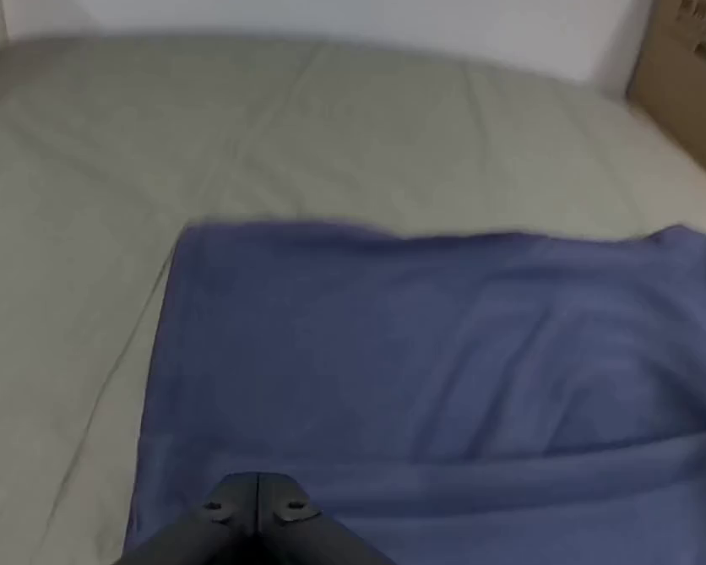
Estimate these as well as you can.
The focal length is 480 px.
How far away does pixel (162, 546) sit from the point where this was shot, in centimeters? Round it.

approx. 7 centimeters

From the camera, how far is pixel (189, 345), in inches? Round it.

approx. 11 inches

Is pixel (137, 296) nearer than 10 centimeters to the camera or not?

no

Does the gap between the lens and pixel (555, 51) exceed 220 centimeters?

no

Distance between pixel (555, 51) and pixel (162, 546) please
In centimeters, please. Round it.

approx. 122 centimeters

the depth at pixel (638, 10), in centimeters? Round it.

approx. 93 centimeters

